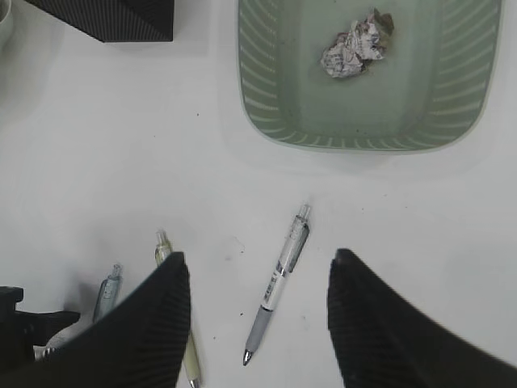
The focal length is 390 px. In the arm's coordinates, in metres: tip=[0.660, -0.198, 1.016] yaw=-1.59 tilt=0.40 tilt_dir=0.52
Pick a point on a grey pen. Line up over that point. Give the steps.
Grey pen: at (279, 279)
Spot straight below the gripper: (306, 185)
Offset right in the image ≈ -0.022 m
Offset up in the image ≈ -0.079 m
Image right, in the arm's axes = (cos(yaw), sin(yaw)) = (cos(-1.59), sin(-1.59)) = (-0.019, -1.000)
Image up, in the arm's axes = (-sin(yaw), cos(yaw)) = (1.000, -0.019)
Move = offset right * image right + offset up * image up = -0.022 * (-0.019, -1.000) + (-0.079) * (1.000, -0.019) = (-0.079, 0.024) m
Goal = tip + move = (0.660, -0.198) + (-0.079, 0.024) = (0.581, -0.174) m
Distance to move = sqrt((-0.079)^2 + 0.024^2) = 0.083 m
Lined up before the move (within 0.02 m)? 0.083 >= 0.02, so no
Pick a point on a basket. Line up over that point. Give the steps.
Basket: at (363, 137)
Spot straight below the gripper: (306, 185)
Offset right in the image ≈ 0.046 m
Offset up in the image ≈ 0.040 m
Image right, in the arm's axes = (cos(yaw), sin(yaw)) = (cos(-1.59), sin(-1.59)) = (-0.019, -1.000)
Image up, in the arm's axes = (-sin(yaw), cos(yaw)) = (1.000, -0.019)
Move = offset right * image right + offset up * image up = 0.046 * (-0.019, -1.000) + 0.040 * (1.000, -0.019) = (0.039, -0.047) m
Goal = tip + move = (0.660, -0.198) + (0.039, -0.047) = (0.699, -0.245) m
Distance to move = sqrt(0.039^2 + (-0.047)^2) = 0.061 m
Lined up before the move (within 0.02 m)? 0.061 >= 0.02, so no
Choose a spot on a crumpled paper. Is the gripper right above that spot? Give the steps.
Crumpled paper: at (355, 50)
Spot straight below the gripper: (306, 185)
Offset right in the image ≈ 0.038 m
Offset up in the image ≈ 0.107 m
Image right, in the arm's axes = (cos(yaw), sin(yaw)) = (cos(-1.59), sin(-1.59)) = (-0.019, -1.000)
Image up, in the arm's axes = (-sin(yaw), cos(yaw)) = (1.000, -0.019)
Move = offset right * image right + offset up * image up = 0.038 * (-0.019, -1.000) + 0.107 * (1.000, -0.019) = (0.106, -0.040) m
Goal = tip + move = (0.660, -0.198) + (0.106, -0.040) = (0.766, -0.238) m
Distance to move = sqrt(0.106^2 + (-0.040)^2) = 0.113 m
Lined up (within 0.02 m)? 0.113 >= 0.02, so no
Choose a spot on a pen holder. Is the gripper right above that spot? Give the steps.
Pen holder: at (114, 16)
Spot straight below the gripper: (306, 185)
Offset right in the image ≈ -0.139 m
Offset up in the image ≈ 0.129 m
Image right, in the arm's axes = (cos(yaw), sin(yaw)) = (cos(-1.59), sin(-1.59)) = (-0.019, -1.000)
Image up, in the arm's axes = (-sin(yaw), cos(yaw)) = (1.000, -0.019)
Move = offset right * image right + offset up * image up = -0.139 * (-0.019, -1.000) + 0.129 * (1.000, -0.019) = (0.132, 0.137) m
Goal = tip + move = (0.660, -0.198) + (0.132, 0.137) = (0.792, -0.061) m
Distance to move = sqrt(0.132^2 + 0.137^2) = 0.190 m
Lined up (within 0.02 m)? 0.190 >= 0.02, so no
